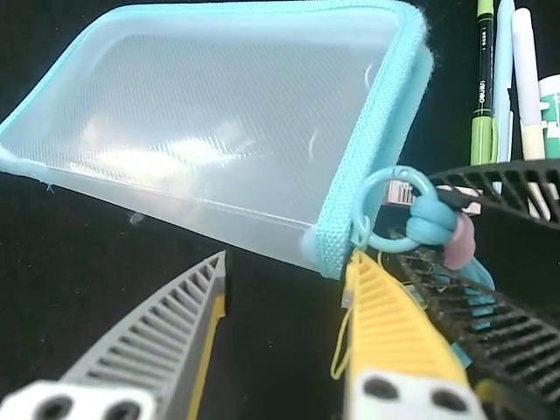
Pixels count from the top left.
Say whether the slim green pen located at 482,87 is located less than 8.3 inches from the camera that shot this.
No

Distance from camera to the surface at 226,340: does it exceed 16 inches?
No

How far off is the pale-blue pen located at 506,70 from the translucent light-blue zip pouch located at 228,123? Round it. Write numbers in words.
Eight inches

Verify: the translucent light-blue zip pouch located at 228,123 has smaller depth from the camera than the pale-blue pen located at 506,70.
Yes

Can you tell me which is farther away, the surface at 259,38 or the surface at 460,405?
The surface at 259,38

